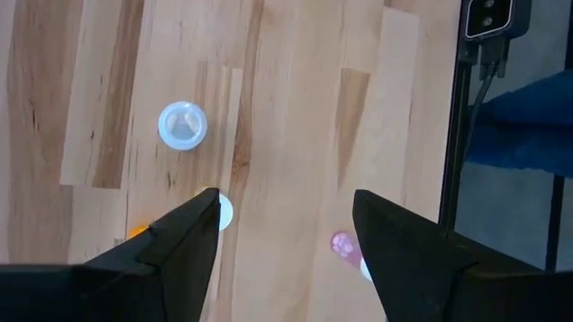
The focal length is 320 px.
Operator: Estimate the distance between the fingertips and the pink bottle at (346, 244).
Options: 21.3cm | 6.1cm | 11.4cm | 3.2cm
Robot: 21.3cm
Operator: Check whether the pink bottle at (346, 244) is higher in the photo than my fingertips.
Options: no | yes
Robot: no
